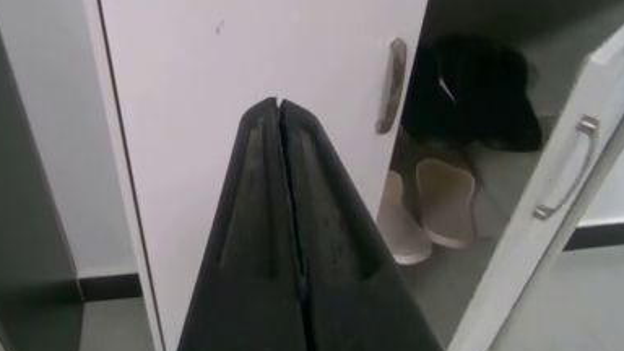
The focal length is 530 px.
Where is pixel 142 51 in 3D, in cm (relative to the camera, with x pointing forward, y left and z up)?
(35.1, 11.7, 8.5)

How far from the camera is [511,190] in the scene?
70.8 centimetres

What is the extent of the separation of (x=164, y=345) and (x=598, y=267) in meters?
0.87

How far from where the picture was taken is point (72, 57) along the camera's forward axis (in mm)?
620

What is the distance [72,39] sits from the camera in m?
0.60

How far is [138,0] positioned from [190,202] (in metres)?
0.19

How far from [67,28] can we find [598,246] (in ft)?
3.54

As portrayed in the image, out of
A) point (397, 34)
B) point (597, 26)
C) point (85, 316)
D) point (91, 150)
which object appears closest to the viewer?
point (397, 34)

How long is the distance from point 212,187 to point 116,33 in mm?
165

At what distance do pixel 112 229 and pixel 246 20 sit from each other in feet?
1.96

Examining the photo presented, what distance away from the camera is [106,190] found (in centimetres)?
78.3

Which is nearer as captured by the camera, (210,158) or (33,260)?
(210,158)

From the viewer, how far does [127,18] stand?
33.3 centimetres

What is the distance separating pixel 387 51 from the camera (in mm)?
403

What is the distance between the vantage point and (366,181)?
49.9 cm

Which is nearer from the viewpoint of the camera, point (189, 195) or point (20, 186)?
point (189, 195)

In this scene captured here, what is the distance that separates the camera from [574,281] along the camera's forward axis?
110.0cm

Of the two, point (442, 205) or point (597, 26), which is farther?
point (442, 205)

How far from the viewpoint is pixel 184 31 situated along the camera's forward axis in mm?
350

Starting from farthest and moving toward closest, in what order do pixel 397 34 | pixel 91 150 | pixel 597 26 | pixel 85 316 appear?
pixel 85 316 → pixel 91 150 → pixel 597 26 → pixel 397 34

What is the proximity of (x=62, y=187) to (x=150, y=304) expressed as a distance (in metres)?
0.30

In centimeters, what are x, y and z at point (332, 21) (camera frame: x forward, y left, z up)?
(37.5, -1.3, 10.7)

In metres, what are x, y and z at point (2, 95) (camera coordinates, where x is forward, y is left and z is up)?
(0.573, 0.359, 0.092)
